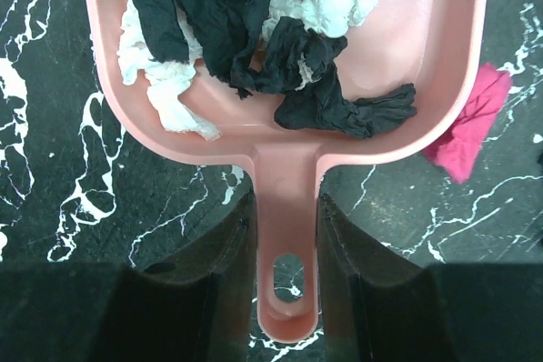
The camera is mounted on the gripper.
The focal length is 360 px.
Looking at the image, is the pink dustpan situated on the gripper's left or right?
right
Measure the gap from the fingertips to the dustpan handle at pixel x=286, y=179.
0.016 m
